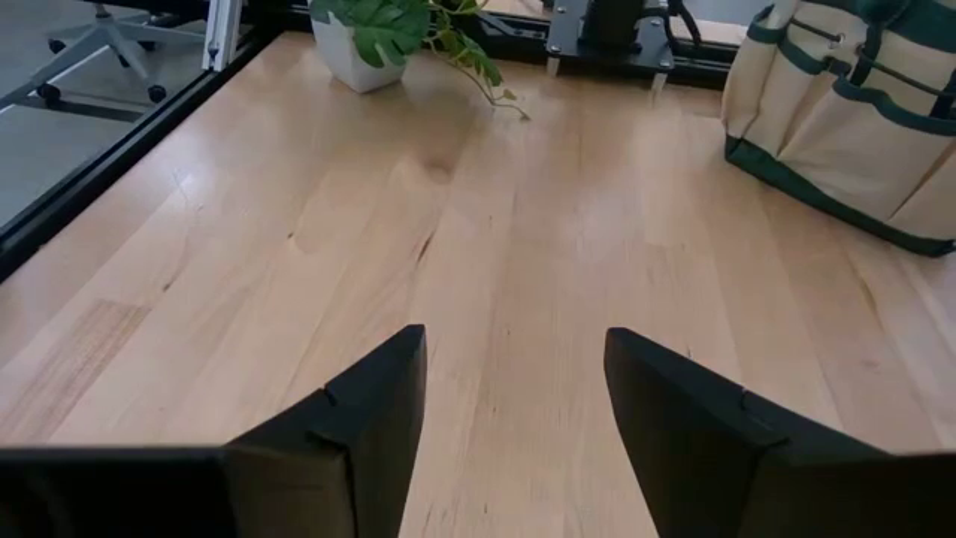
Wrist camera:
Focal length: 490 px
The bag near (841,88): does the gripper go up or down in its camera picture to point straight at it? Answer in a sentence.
Shift up, then it points at the bag.

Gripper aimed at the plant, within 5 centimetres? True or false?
False

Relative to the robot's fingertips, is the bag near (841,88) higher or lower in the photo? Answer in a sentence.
In the photo, the bag near (841,88) appears higher than the robot's fingertips.

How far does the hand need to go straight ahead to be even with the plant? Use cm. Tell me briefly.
About 28.8 centimetres along the axis.

